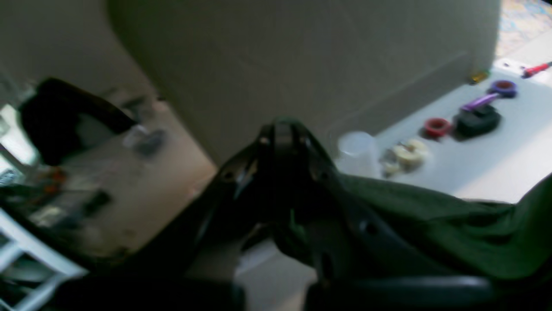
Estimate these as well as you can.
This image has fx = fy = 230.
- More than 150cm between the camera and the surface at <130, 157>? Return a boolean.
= False
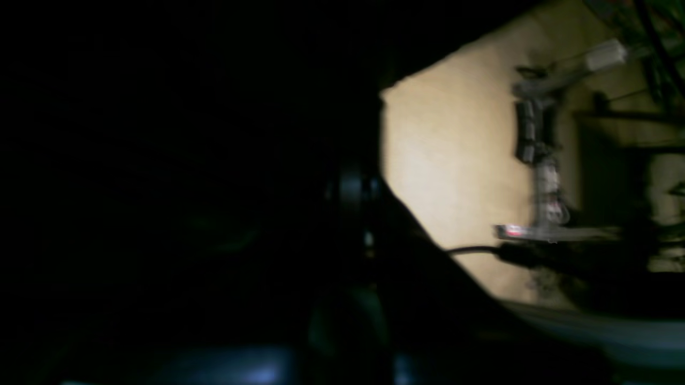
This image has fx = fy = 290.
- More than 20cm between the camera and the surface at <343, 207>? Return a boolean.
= False
